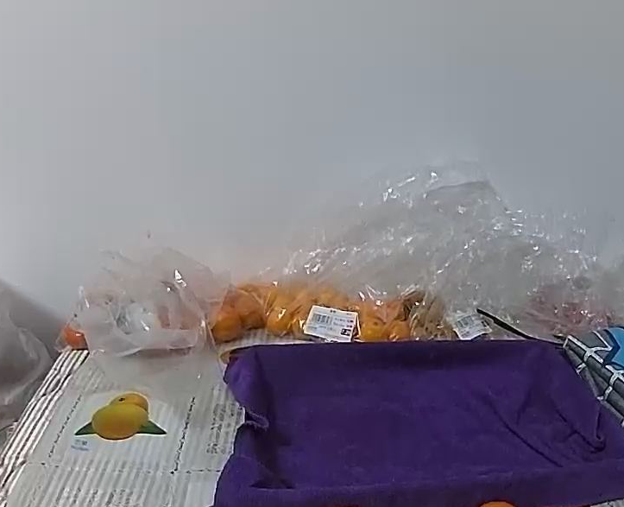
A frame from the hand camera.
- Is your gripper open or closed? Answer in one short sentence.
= I can't tell, because my gripper's jaws aren't clearly visible.
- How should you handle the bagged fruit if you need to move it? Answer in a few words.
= Gently, without squeezing the fruit
- I'd like the distance from the camera to pixel [376, 396]. Measure in centimetres. Number only.
= 50.2
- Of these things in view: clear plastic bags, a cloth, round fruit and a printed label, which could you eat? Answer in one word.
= Fruit
